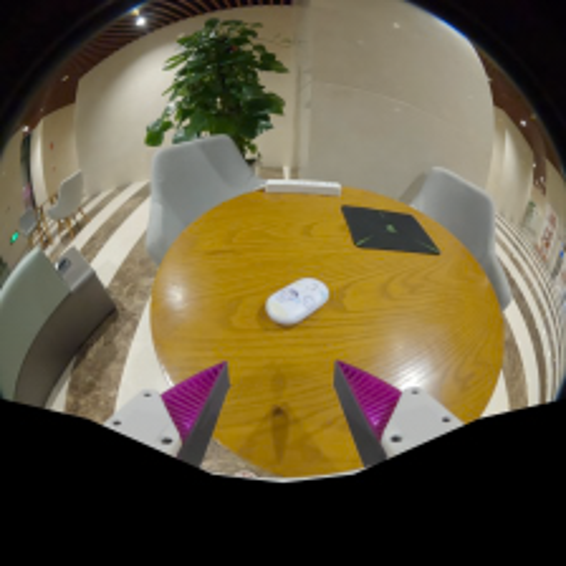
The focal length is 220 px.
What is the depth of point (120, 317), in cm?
118.2
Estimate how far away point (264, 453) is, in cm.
18.9
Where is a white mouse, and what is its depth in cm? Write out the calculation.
Pixel: (289, 304)
Edges: (290, 287), (305, 316)
Span in the image = √((305 − 290)² + (316 − 287)²) = 33 px
Actual span ≈ 5.0 cm
Distance = focal length × actual span / span in the image = 220 × 5.0 / 33 = 33.3 cm
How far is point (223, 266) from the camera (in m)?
0.41
